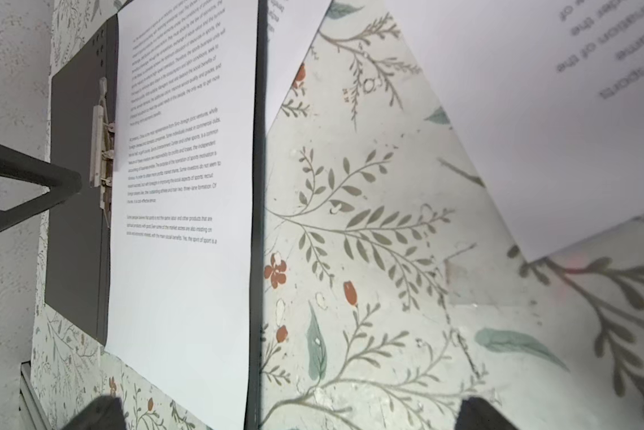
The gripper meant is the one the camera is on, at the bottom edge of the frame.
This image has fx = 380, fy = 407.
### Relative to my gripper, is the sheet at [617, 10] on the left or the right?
Right.

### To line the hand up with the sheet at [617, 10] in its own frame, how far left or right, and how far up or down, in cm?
Right 8.8 cm; up 8.5 cm.

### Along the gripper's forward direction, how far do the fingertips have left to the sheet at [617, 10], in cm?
4.9 cm.

